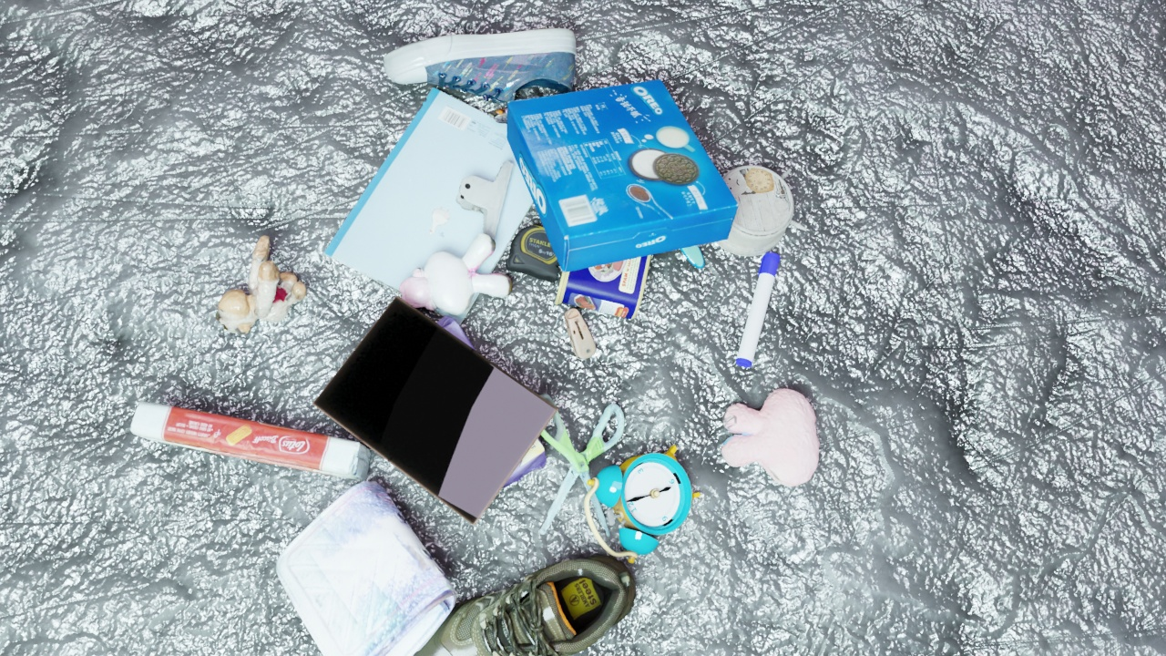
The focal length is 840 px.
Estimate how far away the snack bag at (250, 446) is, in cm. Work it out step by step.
Edges: (132, 417), (369, 462)
Real span ~ 24.5 cm
Span in the image = sqrt((369 - 132)**2 + (462 - 417)**2) = 241 px
Distance = focal length * real span / span in the image = 840 * 24.5 / 241 = 85.4 cm
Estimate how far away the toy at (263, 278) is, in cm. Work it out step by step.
Edges: (291, 271), (234, 332)
Real span ~ 9.1 cm
Span in the image = sqrt((291 - 234)**2 + (332 - 271)**2) = 83 px
Distance = focal length * real span / span in the image = 840 * 9.1 / 83 = 92.1 cm
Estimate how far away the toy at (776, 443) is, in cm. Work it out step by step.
Edges: (721, 449), (820, 449)
Real span ~ 10.8 cm
Span in the image = 820 - 721 = 99 px
Distance = focal length * real span / span in the image = 840 * 10.8 / 99 = 91.6 cm
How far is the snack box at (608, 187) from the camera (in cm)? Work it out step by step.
Edges: (530, 196), (711, 159)
Real span ~ 20.8 cm
Span in the image = sqrt((711 - 530)**2 + (196 - 159)**2) = 185 px
Distance = focal length * real span / span in the image = 840 * 20.8 / 185 = 94.4 cm
